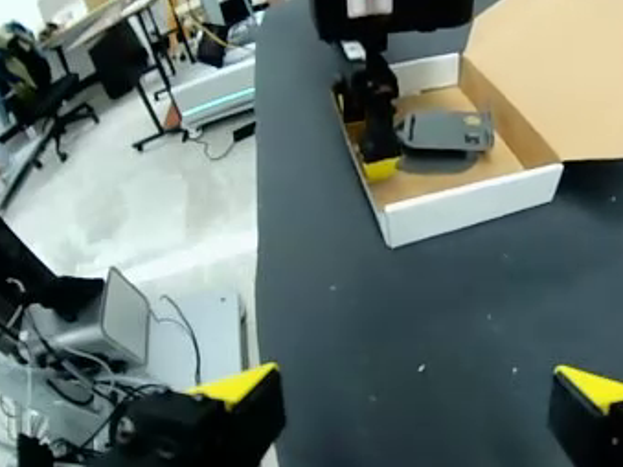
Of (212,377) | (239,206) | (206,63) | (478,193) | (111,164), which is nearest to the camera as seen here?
(478,193)

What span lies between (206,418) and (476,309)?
207 mm

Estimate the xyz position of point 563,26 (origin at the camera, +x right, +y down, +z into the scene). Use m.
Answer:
(0.223, -0.200, 0.266)

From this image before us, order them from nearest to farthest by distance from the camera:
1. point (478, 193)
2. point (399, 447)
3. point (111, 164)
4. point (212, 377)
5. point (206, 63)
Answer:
point (399, 447), point (478, 193), point (212, 377), point (206, 63), point (111, 164)

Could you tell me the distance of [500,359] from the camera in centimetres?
20.9

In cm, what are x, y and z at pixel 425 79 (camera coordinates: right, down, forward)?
(11.6, -16.7, 37.9)

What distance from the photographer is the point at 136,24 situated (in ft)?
8.019

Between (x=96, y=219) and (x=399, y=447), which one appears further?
(x=96, y=219)

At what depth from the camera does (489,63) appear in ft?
1.043

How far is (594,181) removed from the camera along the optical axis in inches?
10.60

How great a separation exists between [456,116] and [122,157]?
2154 millimetres

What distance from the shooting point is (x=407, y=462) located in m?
0.189

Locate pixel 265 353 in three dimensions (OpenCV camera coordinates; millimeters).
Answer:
(-34, 82, 257)

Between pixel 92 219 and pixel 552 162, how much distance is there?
2.013 m

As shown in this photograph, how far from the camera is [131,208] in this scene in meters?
1.703

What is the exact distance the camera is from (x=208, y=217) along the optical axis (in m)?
1.505

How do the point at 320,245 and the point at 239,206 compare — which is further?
the point at 239,206

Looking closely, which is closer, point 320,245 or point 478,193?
point 478,193

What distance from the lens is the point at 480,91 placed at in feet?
1.107

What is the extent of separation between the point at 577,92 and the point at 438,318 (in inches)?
8.41

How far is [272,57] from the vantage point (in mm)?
549

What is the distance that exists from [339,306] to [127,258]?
58.13 inches

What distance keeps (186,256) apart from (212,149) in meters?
0.626
